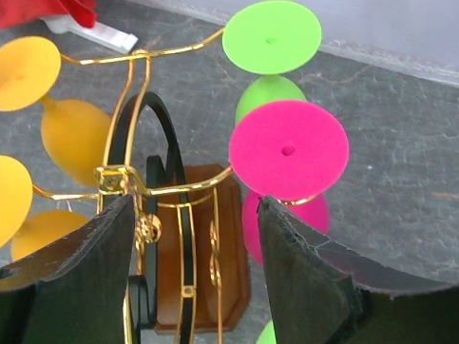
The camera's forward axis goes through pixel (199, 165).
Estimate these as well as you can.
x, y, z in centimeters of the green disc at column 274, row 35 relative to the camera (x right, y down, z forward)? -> (5.8, -10.1, 28.7)
